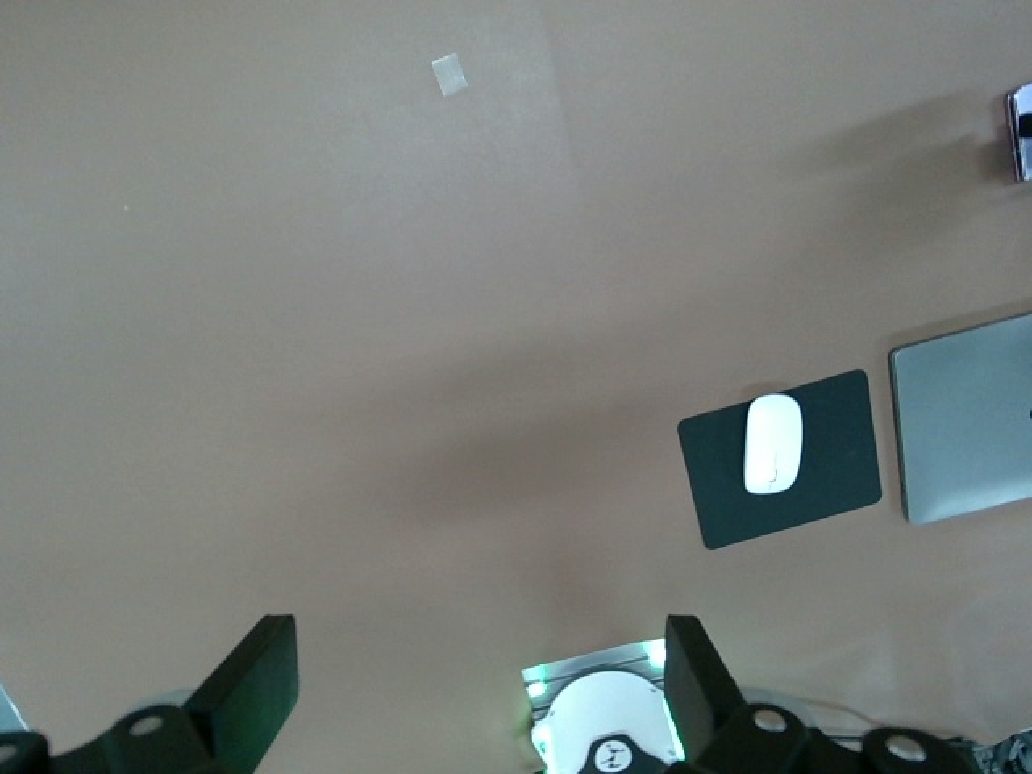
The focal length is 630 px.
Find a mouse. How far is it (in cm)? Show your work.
Pixel: (773, 444)
Edge pixels: (745, 444), (802, 444)
Size in the image = 802 - 745 = 57 px
Physical size ≈ 6.0 cm
Distance = focal length × physical size / size in the image = 630 × 6.0 / 57 = 66.3 cm
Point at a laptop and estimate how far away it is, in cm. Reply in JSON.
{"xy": [969, 420], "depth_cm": 67.1}
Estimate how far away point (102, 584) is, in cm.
69.1
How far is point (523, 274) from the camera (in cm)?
61.2
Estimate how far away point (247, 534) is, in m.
0.681
